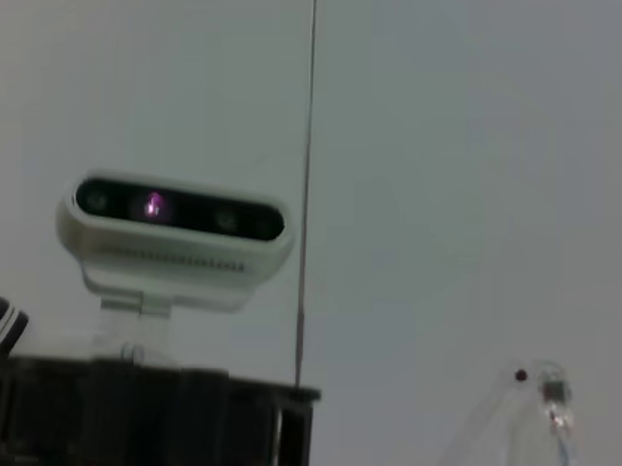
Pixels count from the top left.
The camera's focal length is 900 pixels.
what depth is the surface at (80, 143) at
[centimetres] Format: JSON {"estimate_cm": 76.9}
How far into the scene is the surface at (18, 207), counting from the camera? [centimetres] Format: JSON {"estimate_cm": 77.2}
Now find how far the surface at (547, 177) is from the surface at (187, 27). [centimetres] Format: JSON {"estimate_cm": 34.5}
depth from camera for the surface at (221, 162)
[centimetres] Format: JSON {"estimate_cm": 78.2}
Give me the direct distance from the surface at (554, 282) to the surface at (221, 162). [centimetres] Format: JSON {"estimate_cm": 31.8}
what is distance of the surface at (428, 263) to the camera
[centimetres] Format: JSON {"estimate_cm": 81.0}
